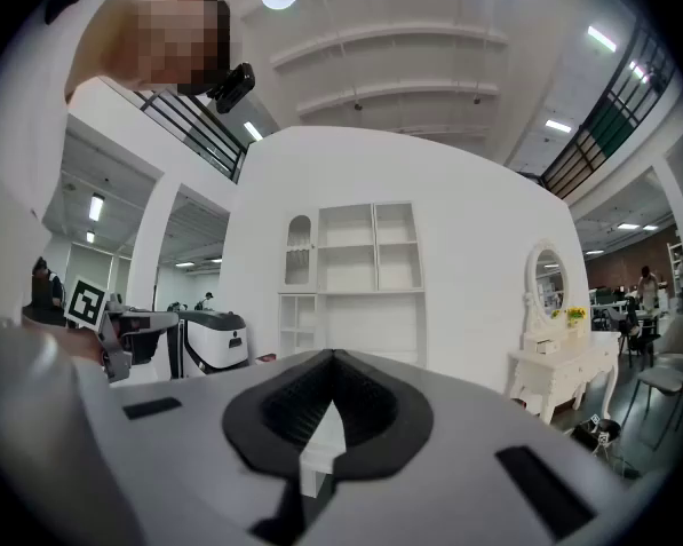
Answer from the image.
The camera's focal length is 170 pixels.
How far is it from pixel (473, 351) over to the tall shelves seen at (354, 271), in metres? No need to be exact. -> 1.1 m
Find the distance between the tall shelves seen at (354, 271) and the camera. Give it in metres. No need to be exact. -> 1.4 m
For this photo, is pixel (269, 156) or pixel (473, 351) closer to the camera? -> pixel (473, 351)
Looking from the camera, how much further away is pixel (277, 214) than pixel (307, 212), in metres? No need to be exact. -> 0.4 m
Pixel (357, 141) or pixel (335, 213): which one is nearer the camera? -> pixel (335, 213)
